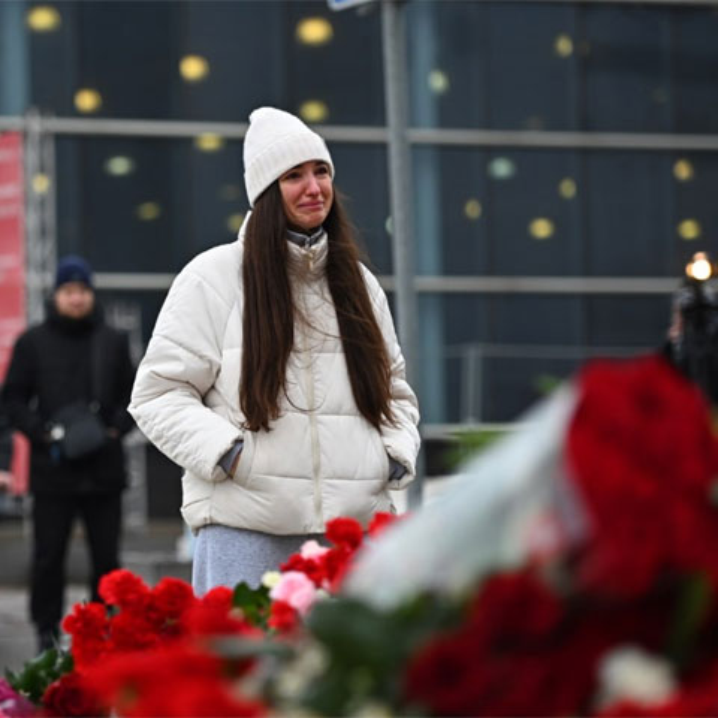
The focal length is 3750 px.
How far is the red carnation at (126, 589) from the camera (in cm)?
647.1
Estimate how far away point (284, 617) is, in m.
5.011
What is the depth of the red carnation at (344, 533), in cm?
583.8
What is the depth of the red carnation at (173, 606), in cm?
640.4
